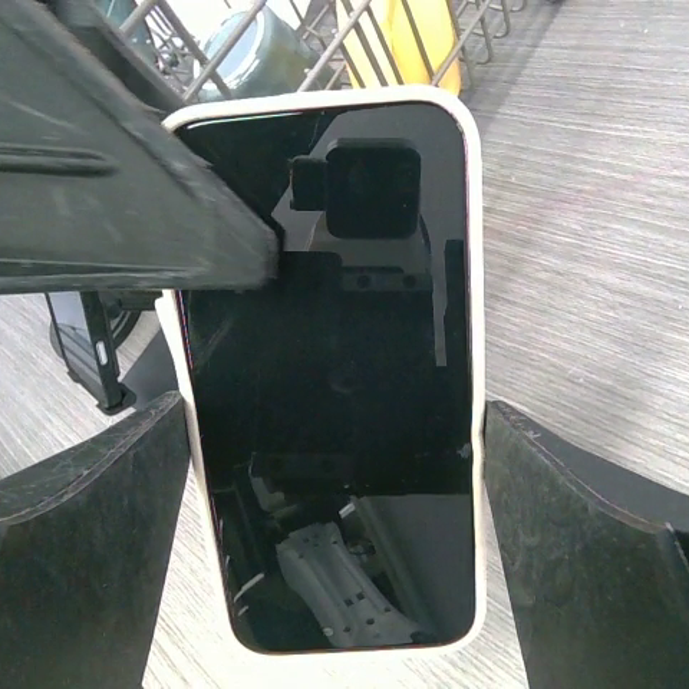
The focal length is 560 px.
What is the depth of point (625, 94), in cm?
40.3
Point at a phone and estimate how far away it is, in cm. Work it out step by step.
Location: (332, 381)
Opposite edges: (176, 372), (482, 367)
Apparent span = sqrt((482 - 176)^2 + (372 - 367)^2) = 306 px
Physical span: about 7.4 cm
Distance from the camera = focal length * physical span / apparent span = 560 * 7.4 / 306 = 13.5 cm
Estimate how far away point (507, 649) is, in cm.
28.5
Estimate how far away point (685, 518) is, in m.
0.068
